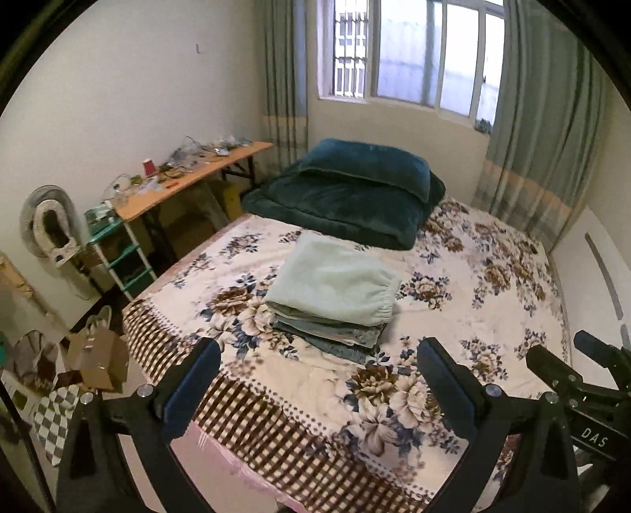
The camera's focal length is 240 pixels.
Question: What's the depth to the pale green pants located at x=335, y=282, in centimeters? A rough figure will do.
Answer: ~60 cm.

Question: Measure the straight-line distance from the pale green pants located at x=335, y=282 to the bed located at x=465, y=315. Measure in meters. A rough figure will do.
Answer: ~0.57 m.

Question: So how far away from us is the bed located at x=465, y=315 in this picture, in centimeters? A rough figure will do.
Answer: ~77 cm.

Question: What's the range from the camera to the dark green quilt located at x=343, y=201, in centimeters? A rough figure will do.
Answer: ~106 cm.

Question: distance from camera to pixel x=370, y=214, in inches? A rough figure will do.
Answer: ~40 in.

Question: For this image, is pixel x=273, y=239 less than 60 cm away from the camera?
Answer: No.

